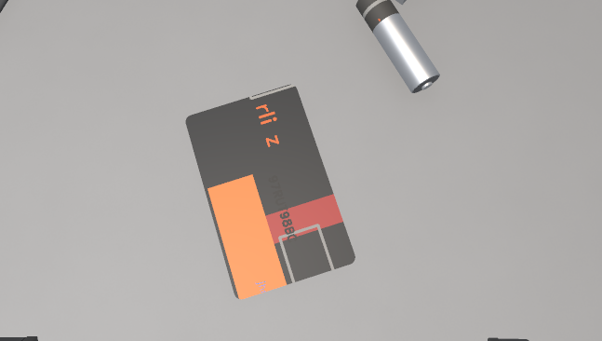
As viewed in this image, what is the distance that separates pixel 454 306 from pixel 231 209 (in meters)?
0.103

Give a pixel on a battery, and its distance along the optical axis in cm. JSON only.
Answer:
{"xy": [397, 40], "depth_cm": 21.1}

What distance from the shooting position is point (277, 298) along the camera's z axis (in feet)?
0.655

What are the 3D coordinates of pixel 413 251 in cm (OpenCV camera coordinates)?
(4.8, 3.4, 20.5)

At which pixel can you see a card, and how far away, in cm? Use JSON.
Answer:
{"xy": [268, 192], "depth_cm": 20.8}

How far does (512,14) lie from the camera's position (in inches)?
9.05

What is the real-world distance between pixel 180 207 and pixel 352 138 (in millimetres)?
83

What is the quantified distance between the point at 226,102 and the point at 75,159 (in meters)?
0.074

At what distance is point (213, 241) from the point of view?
0.670 feet

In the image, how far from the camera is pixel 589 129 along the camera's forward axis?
218 millimetres

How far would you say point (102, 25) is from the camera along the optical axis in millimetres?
226

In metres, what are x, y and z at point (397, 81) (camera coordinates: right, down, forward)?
(0.045, -0.041, 0.222)

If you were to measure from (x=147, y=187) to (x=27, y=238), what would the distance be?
0.187 ft

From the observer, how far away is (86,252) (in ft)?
0.664

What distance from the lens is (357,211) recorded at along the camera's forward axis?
0.208 meters

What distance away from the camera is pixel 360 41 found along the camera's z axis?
22.6 centimetres
